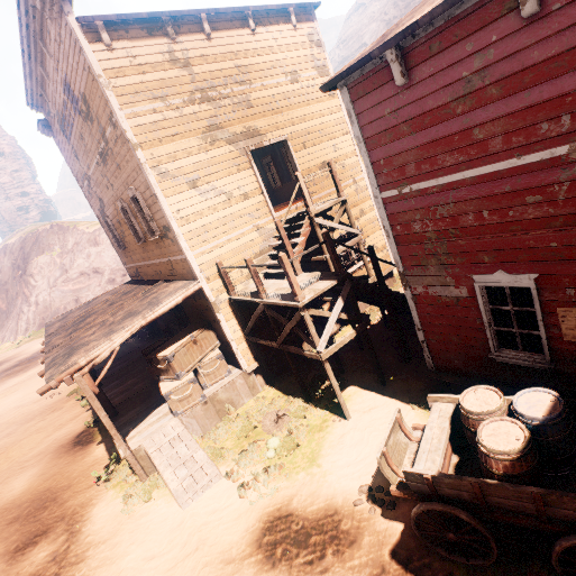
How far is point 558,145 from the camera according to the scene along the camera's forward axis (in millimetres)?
4186

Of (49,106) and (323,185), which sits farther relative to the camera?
(49,106)

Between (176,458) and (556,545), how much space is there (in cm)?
826

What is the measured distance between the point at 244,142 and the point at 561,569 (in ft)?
38.9

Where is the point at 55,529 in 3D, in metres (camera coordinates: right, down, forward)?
(-6.02, 6.30, 9.78)

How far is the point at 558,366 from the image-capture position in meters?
5.47

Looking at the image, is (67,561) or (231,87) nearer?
(67,561)

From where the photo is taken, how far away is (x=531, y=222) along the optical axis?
4.83m

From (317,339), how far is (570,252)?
5.15m

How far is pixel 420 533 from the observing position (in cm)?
533

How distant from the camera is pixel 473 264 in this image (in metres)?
5.83

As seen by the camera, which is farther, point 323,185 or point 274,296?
point 323,185

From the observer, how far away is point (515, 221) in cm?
499

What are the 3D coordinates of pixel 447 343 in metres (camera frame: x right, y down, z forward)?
(3.24, 1.12, 7.08)

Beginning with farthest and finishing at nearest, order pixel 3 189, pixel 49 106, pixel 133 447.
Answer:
1. pixel 3 189
2. pixel 49 106
3. pixel 133 447

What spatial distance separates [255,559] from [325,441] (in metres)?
2.80

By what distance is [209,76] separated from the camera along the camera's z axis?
10.8 meters

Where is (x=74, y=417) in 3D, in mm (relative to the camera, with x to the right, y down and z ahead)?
(-9324, 5690, 16446)

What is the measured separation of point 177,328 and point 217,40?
1087cm

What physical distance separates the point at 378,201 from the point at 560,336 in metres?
3.71

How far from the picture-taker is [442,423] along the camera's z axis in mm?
5624

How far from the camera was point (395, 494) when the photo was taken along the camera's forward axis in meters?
5.50

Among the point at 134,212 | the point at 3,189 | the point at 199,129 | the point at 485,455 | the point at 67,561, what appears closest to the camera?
the point at 485,455
